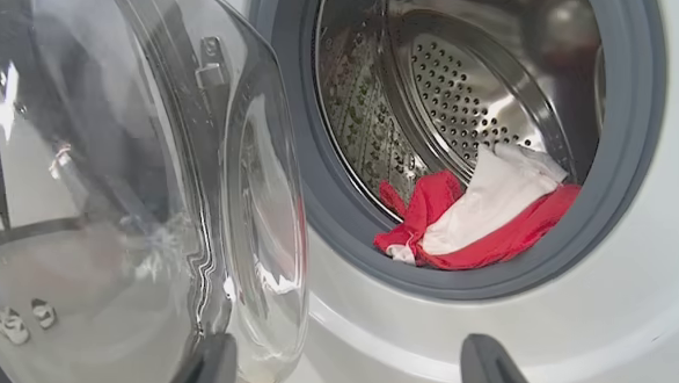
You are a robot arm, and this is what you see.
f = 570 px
Prompt: Which of pixel (554, 92) or the clothes near (482, 219) is the shorter distance from the camera?
Response: The clothes near (482, 219).

Prompt: Please estimate how far the clothes near (482, 219) lies from pixel (446, 369). Round it. Spell it out.
Response: Fourteen centimetres.

Prompt: What's the depth of pixel (487, 20) in this frame? Round it. Spell it out.
Response: Sixty-eight centimetres.

